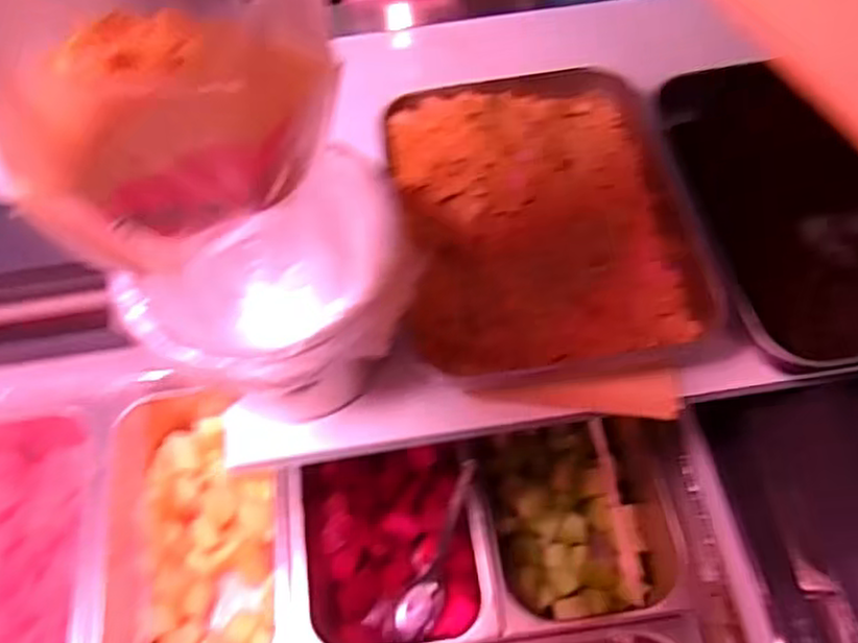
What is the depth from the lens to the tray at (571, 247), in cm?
51.9
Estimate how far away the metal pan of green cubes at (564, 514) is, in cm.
64.2
